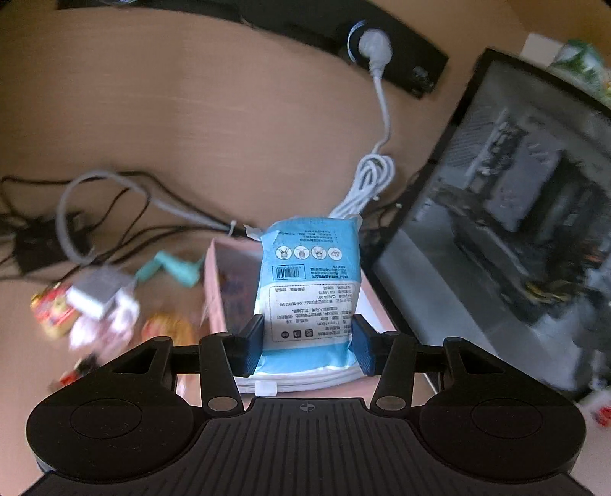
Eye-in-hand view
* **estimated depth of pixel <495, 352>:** 263 mm.
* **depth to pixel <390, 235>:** 419 mm.
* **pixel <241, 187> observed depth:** 378 mm.
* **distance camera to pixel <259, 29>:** 236 mm.
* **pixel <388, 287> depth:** 425 mm.
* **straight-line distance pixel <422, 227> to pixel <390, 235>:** 64 mm.
